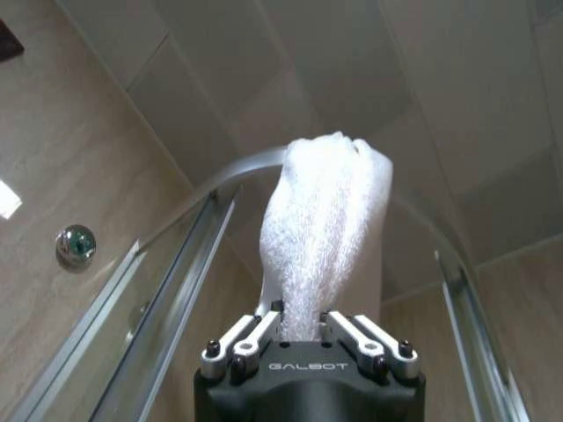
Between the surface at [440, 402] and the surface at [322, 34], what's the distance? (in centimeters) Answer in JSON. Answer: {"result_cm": 96.6}
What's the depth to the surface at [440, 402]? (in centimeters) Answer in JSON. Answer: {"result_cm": 93.7}
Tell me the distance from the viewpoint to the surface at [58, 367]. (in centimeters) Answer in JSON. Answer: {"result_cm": 67.1}
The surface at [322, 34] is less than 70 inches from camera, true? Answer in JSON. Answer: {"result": true}
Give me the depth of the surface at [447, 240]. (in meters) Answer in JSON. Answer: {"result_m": 0.669}
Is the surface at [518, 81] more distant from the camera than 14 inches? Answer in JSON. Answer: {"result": true}
